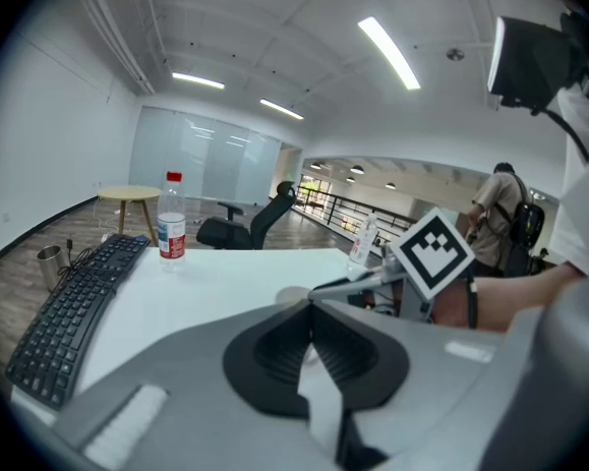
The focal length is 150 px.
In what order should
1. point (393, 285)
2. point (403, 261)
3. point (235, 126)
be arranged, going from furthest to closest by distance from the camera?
point (235, 126) > point (393, 285) > point (403, 261)

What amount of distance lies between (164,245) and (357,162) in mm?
5058

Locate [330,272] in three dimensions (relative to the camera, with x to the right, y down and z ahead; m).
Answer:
(0.116, 0.121, 0.485)

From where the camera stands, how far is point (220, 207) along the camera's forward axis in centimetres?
355.0

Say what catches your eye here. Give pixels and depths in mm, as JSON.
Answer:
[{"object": "cup", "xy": [292, 295], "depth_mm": 212}]

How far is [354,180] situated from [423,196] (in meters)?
2.202

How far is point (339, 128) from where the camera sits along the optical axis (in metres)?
3.441

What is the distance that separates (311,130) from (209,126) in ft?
10.447

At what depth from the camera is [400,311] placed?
11.8cm

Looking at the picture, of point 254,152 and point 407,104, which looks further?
point 254,152

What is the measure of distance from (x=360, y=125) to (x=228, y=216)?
11.682 ft

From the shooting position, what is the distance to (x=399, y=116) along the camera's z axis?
6.983 ft

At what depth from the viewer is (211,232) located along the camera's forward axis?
1132 mm

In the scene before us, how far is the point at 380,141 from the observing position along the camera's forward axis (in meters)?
2.543

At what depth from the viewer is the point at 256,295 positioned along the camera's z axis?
320 millimetres

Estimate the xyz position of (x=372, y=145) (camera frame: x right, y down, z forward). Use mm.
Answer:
(1655, -1911, 2706)

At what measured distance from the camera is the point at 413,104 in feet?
5.978

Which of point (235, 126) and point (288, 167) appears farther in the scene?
point (288, 167)
